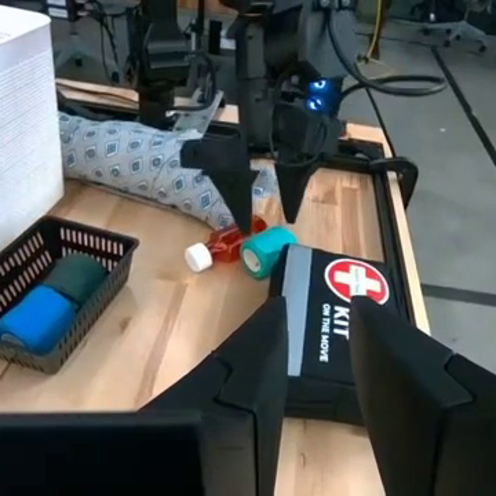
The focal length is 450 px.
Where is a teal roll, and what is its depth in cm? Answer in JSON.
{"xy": [262, 248], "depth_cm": 49.5}
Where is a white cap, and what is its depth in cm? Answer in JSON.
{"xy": [197, 255], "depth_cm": 49.9}
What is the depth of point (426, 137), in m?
2.921
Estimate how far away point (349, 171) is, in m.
0.738
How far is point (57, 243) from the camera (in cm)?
48.1
